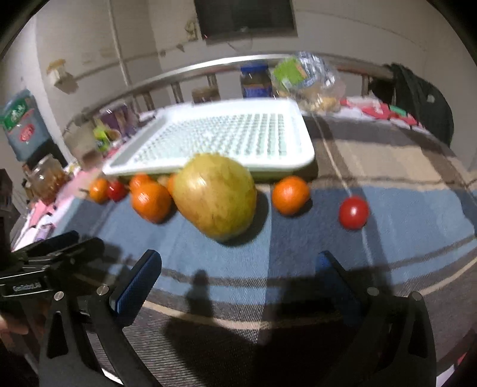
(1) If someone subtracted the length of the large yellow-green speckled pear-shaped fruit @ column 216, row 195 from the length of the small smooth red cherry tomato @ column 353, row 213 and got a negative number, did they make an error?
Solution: no
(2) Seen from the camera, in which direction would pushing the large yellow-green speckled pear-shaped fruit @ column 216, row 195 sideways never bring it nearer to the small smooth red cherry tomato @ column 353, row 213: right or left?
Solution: left
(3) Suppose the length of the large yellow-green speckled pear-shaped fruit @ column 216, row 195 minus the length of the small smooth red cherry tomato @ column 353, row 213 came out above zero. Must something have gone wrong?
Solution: no
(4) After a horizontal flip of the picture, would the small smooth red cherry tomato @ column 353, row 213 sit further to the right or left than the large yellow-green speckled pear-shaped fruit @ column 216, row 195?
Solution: left
